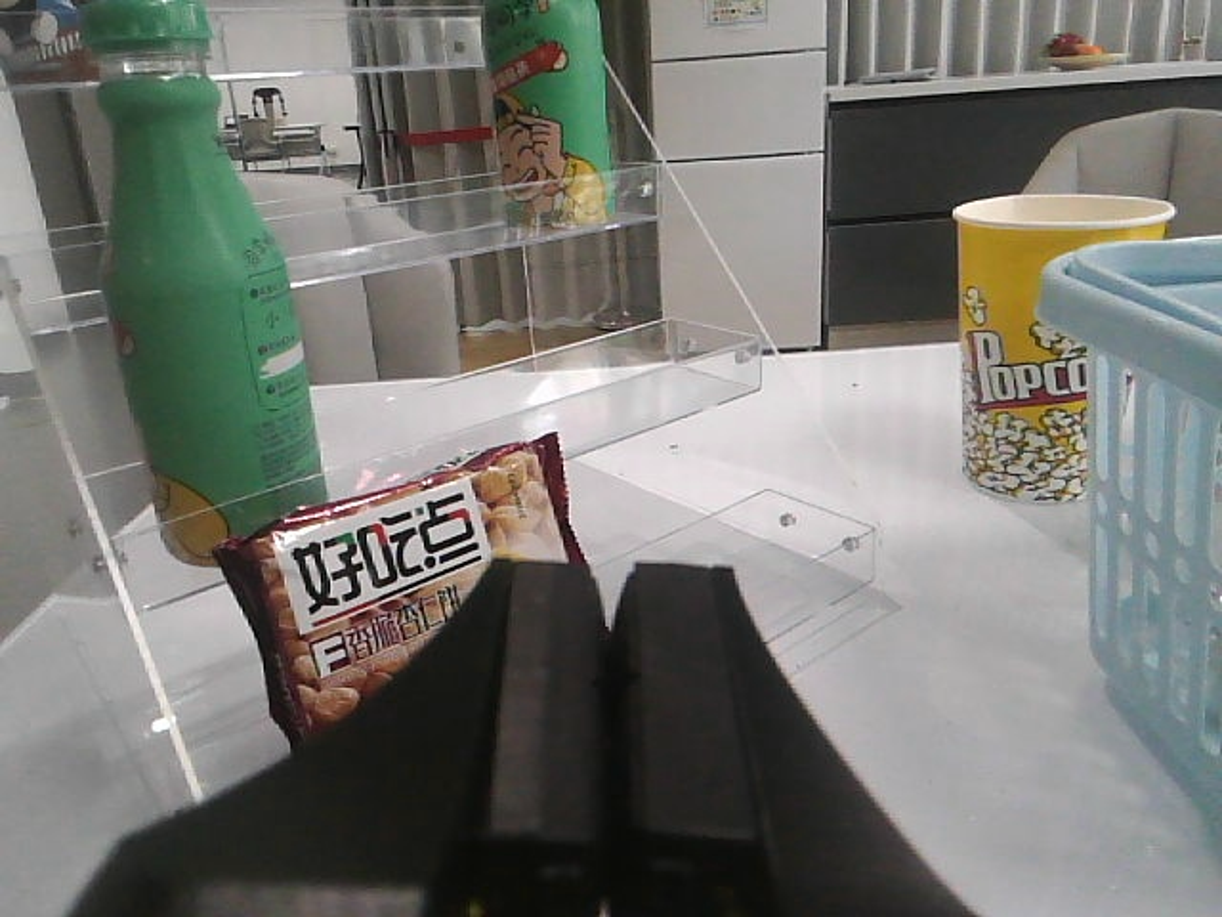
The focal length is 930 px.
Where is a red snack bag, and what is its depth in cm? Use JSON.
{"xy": [346, 583], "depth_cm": 34.2}
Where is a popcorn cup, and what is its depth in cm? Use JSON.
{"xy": [1024, 371], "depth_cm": 56.1}
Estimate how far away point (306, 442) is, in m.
0.379
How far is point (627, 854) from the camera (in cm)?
7.1
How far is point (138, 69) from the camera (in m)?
0.318
